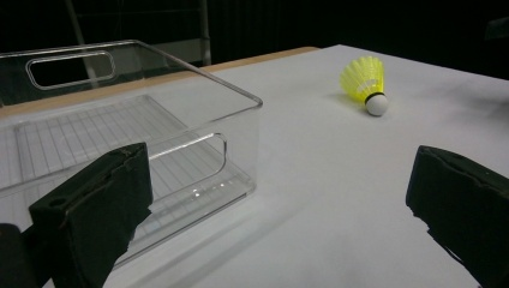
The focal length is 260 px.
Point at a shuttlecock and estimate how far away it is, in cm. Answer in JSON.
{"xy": [361, 77], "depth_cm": 35.3}
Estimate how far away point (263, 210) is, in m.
0.20
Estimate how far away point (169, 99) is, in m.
0.32
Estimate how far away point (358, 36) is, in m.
1.29
